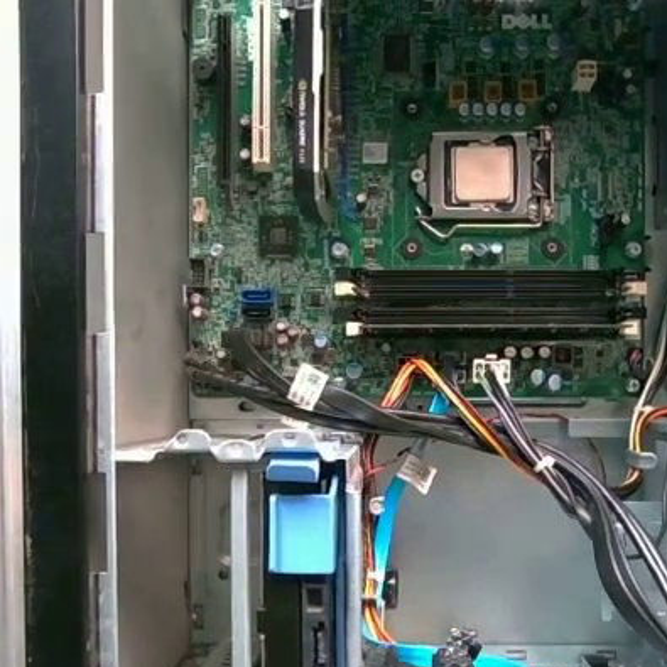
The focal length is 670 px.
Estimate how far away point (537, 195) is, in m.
0.353
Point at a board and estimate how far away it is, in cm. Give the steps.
Position in the image: (417, 68)
Endpoints: (192, 197), (644, 200)
Apparent size = sqrt((644 - 192)^2 + (200 - 197)^2) = 452 px
Physical size ≈ 24.2 cm
Depth = focal length * physical size / apparent size = 670 * 24.2 / 452 = 35.9 cm
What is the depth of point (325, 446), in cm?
22.7
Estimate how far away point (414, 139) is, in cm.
35.7
